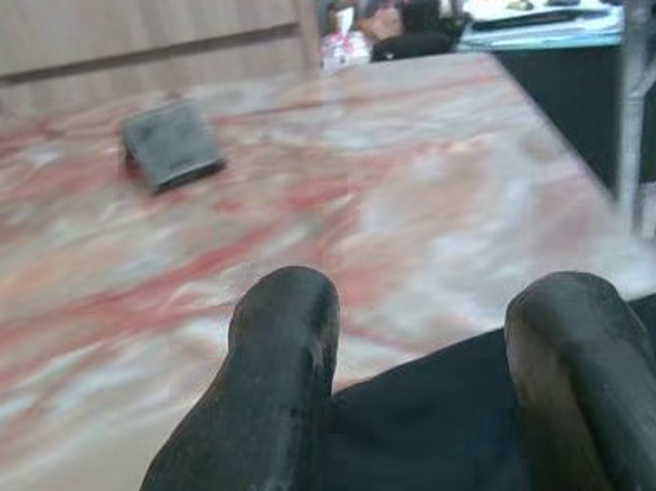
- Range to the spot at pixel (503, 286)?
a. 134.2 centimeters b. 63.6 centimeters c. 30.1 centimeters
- c. 30.1 centimeters
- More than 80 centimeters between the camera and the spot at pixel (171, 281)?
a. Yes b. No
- b. No
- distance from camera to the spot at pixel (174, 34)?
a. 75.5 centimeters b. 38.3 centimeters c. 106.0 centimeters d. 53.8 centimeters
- c. 106.0 centimeters
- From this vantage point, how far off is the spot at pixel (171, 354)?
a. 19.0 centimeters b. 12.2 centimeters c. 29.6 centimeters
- c. 29.6 centimeters
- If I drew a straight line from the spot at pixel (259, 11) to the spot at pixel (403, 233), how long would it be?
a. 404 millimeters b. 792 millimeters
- b. 792 millimeters
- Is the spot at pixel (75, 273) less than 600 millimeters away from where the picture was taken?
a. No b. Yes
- b. Yes
